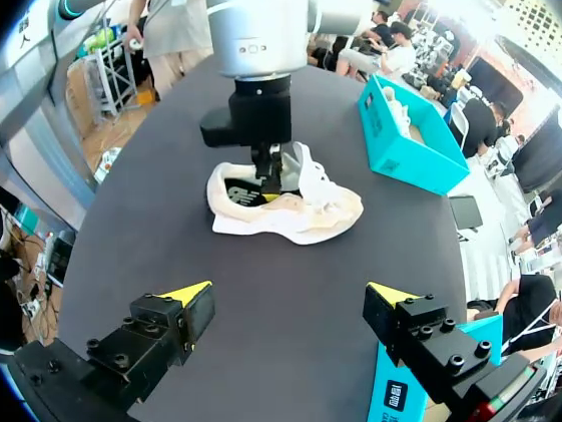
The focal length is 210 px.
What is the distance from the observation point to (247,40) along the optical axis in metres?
0.13

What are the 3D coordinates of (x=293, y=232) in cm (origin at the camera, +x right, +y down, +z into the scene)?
(2.1, 3.6, 36.1)

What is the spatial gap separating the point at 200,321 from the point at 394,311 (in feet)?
0.30

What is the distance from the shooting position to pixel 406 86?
125.89 inches

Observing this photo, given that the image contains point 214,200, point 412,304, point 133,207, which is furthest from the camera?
point 133,207

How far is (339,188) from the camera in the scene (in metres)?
0.36

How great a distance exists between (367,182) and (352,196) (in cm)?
15.0

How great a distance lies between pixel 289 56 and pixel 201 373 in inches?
16.84

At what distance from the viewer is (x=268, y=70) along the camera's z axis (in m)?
0.16

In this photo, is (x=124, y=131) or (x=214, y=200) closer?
(x=214, y=200)

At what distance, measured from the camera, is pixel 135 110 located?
1507 millimetres

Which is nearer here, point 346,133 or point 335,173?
point 335,173

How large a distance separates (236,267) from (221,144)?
0.669 ft

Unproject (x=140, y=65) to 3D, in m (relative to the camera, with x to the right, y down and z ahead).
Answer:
(-1.683, -1.698, 1.624)

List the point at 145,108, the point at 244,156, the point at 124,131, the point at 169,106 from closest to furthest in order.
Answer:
1. the point at 244,156
2. the point at 169,106
3. the point at 124,131
4. the point at 145,108

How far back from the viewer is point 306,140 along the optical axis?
0.52m

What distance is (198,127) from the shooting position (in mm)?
478

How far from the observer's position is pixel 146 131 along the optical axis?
0.45 metres

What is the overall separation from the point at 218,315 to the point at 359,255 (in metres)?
0.28

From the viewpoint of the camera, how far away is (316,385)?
26.3 centimetres

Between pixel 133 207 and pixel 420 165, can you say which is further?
pixel 420 165

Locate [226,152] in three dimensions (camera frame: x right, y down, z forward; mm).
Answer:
(-123, -131, 453)

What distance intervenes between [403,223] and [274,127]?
40.6 centimetres
